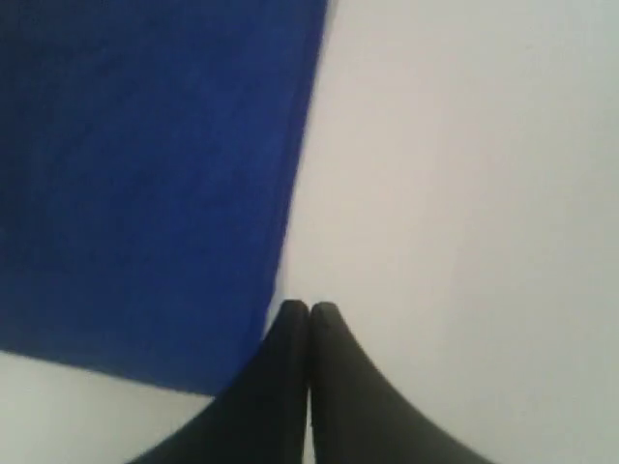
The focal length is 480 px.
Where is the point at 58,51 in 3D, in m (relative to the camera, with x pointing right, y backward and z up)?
(-0.115, -0.222, 0.074)

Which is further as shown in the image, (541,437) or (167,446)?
(541,437)

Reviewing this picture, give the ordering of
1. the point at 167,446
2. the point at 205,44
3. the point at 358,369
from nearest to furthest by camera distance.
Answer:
the point at 167,446, the point at 358,369, the point at 205,44

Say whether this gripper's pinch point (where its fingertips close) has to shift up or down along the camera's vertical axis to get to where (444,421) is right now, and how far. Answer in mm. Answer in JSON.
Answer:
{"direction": "down", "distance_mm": 69}

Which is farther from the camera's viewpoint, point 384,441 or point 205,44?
point 205,44

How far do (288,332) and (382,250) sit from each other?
14.0 cm

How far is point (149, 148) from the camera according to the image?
0.739 feet

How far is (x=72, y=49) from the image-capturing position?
0.727 feet

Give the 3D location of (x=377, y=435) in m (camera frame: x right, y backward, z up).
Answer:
(0.009, -0.065, -0.030)

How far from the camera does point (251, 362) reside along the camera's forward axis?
0.087 m

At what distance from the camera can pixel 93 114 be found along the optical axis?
22.4 centimetres

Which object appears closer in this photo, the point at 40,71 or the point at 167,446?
the point at 167,446

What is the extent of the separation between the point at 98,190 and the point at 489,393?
8.29 inches

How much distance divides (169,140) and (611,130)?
0.210m

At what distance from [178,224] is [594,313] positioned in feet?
0.664

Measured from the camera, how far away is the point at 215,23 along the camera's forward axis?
22.0 cm

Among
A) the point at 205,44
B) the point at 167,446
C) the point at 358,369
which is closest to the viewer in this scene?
the point at 167,446

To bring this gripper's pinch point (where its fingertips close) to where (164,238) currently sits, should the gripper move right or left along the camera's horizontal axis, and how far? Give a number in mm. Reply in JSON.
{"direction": "left", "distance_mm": 68}

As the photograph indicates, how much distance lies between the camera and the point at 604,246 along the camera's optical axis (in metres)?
0.229

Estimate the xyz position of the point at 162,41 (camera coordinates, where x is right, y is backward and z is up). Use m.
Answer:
(-0.068, -0.221, 0.079)

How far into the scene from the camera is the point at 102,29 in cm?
22.1

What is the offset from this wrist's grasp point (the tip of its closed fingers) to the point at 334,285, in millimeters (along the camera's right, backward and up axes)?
(13, -112, -4)

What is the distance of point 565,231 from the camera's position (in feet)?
0.752

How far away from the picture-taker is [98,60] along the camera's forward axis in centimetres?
22.2

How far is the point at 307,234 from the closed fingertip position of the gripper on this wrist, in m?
0.115

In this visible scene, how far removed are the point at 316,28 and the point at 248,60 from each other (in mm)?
36

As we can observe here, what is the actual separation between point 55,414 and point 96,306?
58 millimetres
